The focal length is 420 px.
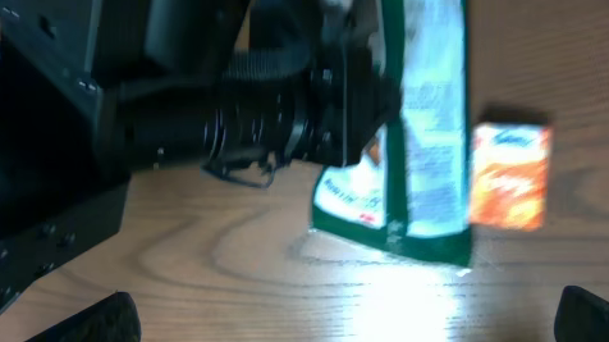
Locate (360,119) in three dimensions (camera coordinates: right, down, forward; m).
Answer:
(0.030, -0.028, 0.223)

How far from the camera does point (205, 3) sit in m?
0.142

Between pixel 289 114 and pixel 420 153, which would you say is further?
pixel 420 153

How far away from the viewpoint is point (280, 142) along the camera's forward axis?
8.65 inches

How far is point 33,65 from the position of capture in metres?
0.150

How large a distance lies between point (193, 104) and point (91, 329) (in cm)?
11.7

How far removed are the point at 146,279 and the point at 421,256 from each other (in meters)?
0.304

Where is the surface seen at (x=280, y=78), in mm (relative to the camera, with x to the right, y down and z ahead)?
(-12, -47, 215)

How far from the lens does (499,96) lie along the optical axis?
0.314 metres

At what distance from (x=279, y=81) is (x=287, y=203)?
19.4 cm

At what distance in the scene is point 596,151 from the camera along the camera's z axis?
293 millimetres

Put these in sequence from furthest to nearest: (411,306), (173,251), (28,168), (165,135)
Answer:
(173,251) > (411,306) > (165,135) > (28,168)

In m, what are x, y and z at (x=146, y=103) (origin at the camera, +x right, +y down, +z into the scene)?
(-0.061, -0.026, 0.166)

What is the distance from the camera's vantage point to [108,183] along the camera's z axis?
0.153 metres

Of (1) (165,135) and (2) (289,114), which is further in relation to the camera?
(2) (289,114)

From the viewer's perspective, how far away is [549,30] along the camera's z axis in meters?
0.296

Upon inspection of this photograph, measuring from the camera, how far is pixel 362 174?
0.328m

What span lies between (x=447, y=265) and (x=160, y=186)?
296 mm

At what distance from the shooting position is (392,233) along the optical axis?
0.331 meters

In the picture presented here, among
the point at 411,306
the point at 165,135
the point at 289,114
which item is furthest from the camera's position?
the point at 411,306

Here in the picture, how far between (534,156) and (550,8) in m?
0.113

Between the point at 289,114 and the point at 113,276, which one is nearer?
the point at 289,114

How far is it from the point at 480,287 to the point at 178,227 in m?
0.300
